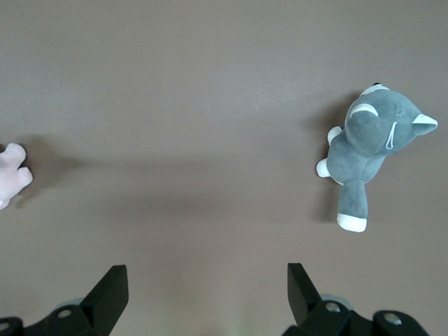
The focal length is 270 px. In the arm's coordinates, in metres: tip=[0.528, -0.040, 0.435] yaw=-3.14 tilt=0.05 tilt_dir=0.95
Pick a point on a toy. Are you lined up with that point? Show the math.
Toy: pixel (383, 122)
Going straight down, the gripper lands at: (224, 165)
Error right in the picture ~ 0.259 m
Error up in the picture ~ 0.090 m
Picture right, in the arm's axes = (cos(yaw), sin(yaw)) = (cos(-3.14), sin(-3.14)) = (-1.000, -0.002)
Picture up, in the arm's axes = (-sin(yaw), cos(yaw)) = (0.002, -1.000)
Move = error right * picture right + error up * picture up = 0.259 * (-1.000, -0.002) + 0.090 * (0.002, -1.000) = (-0.259, -0.091) m
Goal = tip + move = (0.528, -0.040) + (-0.259, -0.091) = (0.269, -0.131) m
Length of the move = sqrt((-0.259)**2 + (-0.091)**2) = 0.275 m
Lined up (within 0.02 m)? 0.275 >= 0.02, so no
